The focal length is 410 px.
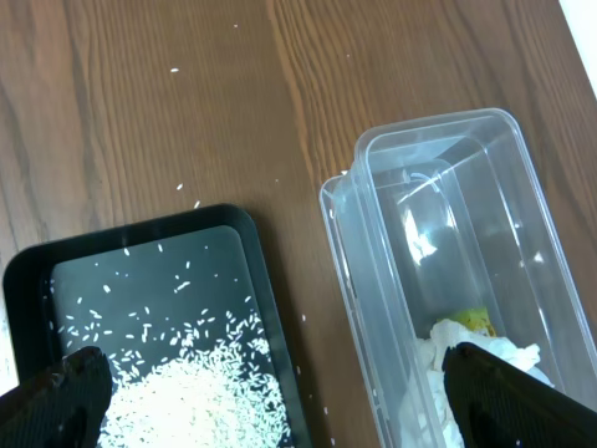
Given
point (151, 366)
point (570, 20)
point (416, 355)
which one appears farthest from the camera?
point (570, 20)

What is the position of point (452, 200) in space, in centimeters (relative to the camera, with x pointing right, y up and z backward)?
(14.7, 2.2, -39.9)

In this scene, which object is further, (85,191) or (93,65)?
(93,65)

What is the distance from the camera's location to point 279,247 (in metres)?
0.359

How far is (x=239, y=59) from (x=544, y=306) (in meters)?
0.338

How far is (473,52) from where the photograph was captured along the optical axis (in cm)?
44.8

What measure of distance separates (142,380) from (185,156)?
0.191 meters

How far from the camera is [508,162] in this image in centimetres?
32.2

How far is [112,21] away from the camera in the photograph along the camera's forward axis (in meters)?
0.364

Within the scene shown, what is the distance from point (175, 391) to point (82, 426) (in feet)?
0.833

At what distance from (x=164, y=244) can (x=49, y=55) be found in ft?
0.660

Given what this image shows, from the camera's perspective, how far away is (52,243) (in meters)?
0.290

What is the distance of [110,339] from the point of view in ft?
1.028

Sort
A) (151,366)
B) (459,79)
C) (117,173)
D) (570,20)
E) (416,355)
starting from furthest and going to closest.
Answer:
(570,20) > (459,79) > (117,173) > (151,366) > (416,355)

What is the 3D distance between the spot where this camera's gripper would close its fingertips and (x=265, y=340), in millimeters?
254

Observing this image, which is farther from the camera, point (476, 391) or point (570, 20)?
point (570, 20)

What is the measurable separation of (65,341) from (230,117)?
9.29 inches

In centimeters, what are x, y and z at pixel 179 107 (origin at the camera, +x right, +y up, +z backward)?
(-10.9, 10.6, -36.3)

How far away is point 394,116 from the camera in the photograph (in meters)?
0.411

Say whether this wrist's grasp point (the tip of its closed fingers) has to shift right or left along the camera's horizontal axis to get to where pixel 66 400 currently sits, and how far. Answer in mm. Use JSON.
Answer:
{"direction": "left", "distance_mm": 40}

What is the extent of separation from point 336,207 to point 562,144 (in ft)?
0.890

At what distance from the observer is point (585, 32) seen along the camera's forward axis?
1.549ft

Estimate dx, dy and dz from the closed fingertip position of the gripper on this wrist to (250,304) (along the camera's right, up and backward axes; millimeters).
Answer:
(-34, -35, -248)

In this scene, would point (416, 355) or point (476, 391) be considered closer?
point (476, 391)

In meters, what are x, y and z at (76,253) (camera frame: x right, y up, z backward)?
(-0.178, -0.023, -0.312)

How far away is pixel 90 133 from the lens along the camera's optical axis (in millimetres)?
341

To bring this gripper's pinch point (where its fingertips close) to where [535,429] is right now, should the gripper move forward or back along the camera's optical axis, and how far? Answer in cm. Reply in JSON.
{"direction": "back", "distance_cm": 3.1}
